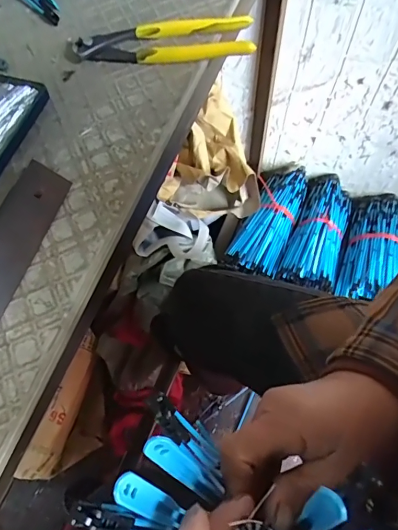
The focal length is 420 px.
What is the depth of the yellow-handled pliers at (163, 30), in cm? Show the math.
Edges: (73, 53), (253, 43)
True size parallel to the image plane ~ 17.0 cm
Apparent size = sqrt((253 - 73)**2 + (53 - 43)**2) = 180 px
Depth = focal length * true size / apparent size = 420 * 17.0 / 180 = 39.7 cm
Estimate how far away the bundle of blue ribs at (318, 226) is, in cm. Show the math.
Edges: (334, 174), (304, 286)
True size parallel to the image plane ~ 27.0 cm
Apparent size = sqrt((334 - 304)**2 + (286 - 174)**2) = 116 px
Depth = focal length * true size / apparent size = 420 * 27.0 / 116 = 97.8 cm
